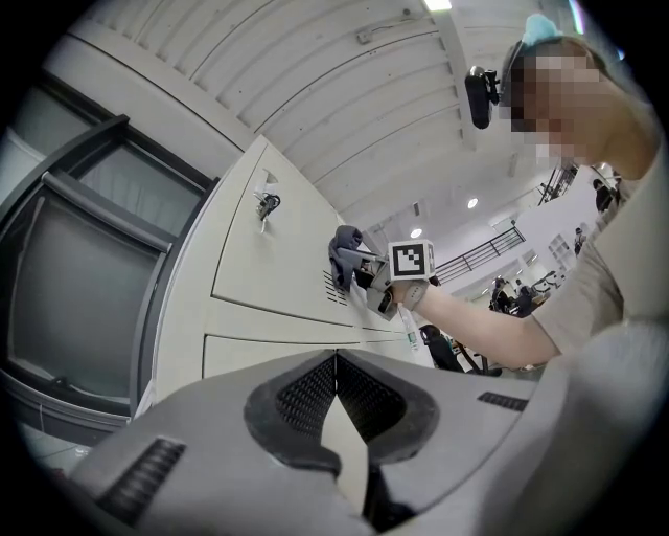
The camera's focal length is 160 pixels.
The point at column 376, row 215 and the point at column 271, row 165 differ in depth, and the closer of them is the point at column 271, row 165.
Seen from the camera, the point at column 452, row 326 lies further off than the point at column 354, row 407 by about 16.5 cm.
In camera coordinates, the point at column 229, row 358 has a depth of 9.9 cm.
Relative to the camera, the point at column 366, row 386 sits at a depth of 7.0 cm.
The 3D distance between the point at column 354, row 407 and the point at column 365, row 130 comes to 172.2 cm.
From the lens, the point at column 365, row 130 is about 114.2 cm away.
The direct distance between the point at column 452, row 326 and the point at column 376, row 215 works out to 162.6 cm.
